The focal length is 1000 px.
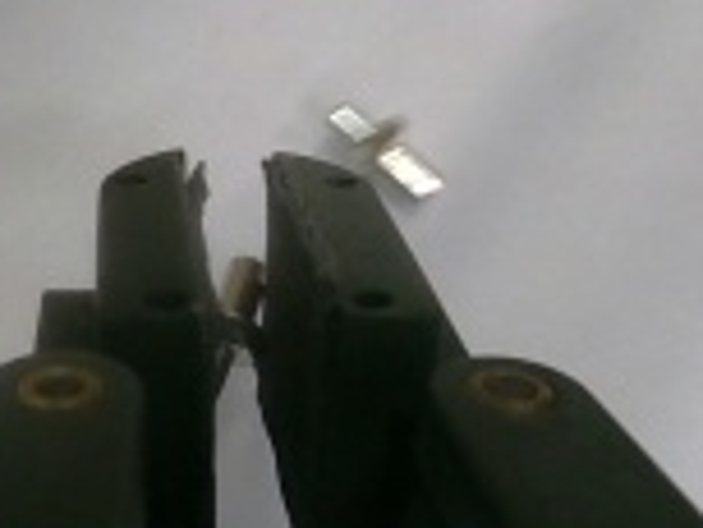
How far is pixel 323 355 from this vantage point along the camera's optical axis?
0.088 meters

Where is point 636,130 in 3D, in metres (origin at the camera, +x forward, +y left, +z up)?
(0.156, -0.040, 0.019)

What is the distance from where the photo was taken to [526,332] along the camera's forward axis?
14.2 cm

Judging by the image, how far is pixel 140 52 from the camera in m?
0.135

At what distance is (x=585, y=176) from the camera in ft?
0.496

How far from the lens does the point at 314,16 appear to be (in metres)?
0.145

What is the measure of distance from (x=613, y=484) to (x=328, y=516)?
0.096 ft

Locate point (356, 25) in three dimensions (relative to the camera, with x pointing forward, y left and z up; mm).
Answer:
(146, 0, 34)

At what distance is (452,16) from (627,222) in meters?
0.039

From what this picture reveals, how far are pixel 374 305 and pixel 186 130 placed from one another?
5.4cm

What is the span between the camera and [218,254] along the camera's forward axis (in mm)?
125

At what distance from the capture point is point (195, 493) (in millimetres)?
88

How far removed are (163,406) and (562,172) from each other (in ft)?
0.270

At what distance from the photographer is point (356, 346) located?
8.7 cm

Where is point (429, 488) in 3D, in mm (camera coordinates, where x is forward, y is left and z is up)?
(81, -6, -18)

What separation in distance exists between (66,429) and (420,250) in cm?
7.5

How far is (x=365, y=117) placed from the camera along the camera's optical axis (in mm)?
143
